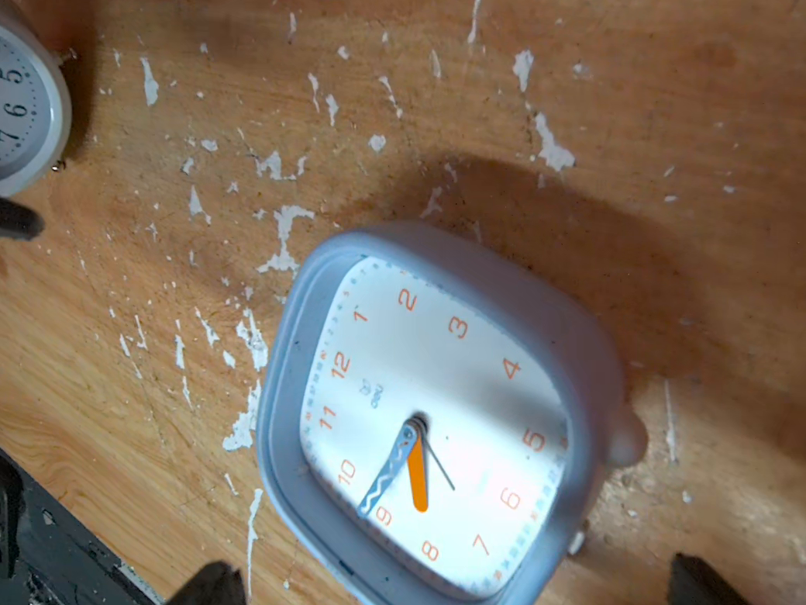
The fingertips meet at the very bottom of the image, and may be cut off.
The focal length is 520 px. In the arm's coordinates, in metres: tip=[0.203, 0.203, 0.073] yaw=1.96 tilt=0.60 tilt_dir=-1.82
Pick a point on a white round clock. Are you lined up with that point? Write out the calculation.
White round clock: at (445, 418)
Spot straight below the gripper: (525, 502)
Error right in the image ≈ -0.022 m
Error up in the image ≈ 0.015 m
Image right, in the arm's axes = (cos(yaw), sin(yaw)) = (cos(1.96), sin(1.96)) = (-0.379, 0.925)
Image up, in the arm's axes = (-sin(yaw), cos(yaw)) = (-0.925, -0.379)
Move = error right × image right + error up × image up = -0.022 × (-0.379, 0.925) + 0.015 × (-0.925, -0.379) = (-0.006, -0.026) m
Goal = tip + move = (0.203, 0.203) + (-0.006, -0.026) = (0.197, 0.177) m
Distance to move = √((-0.006)² + (-0.026)²) = 0.027 m
Lined up (within 0.02 m)? 0.027 ≥ 0.02, so no
